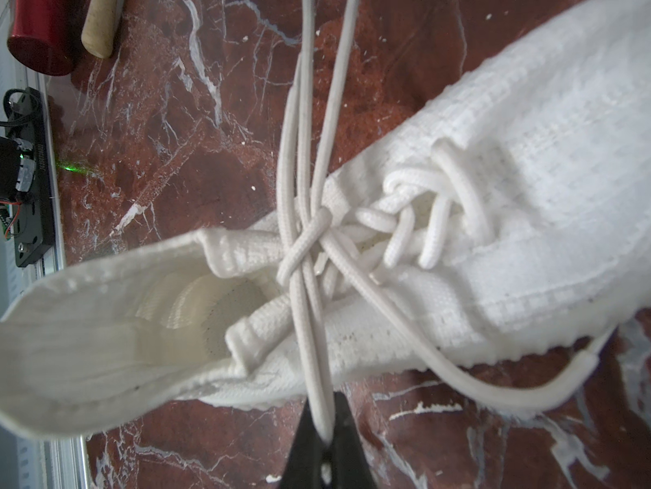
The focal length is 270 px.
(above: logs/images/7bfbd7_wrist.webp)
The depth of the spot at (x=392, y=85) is 0.138m.
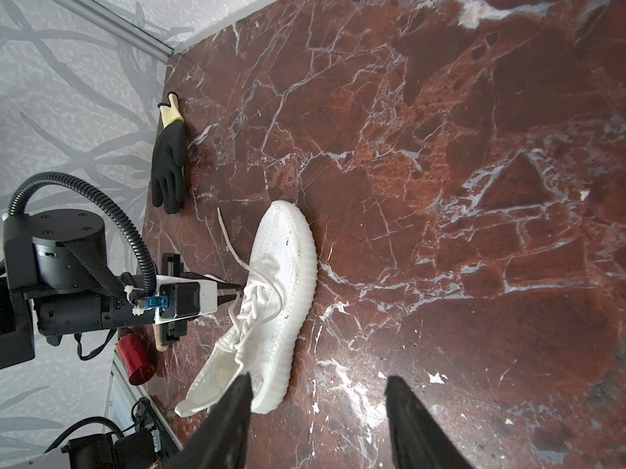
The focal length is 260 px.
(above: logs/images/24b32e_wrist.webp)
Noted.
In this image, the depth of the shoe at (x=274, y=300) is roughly 0.303m.
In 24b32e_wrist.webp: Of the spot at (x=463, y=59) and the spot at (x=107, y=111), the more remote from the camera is the spot at (x=107, y=111).
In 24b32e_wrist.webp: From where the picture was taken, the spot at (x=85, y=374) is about 0.682m away.
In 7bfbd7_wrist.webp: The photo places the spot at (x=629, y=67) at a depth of 0.079m.
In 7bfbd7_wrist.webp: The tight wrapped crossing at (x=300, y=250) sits 0.074m from the camera.
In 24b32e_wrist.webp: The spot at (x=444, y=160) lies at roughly 0.232m from the camera.
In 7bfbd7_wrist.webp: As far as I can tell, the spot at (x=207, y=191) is 0.192m from the camera.
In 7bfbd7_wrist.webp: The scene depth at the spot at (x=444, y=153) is 0.079m.
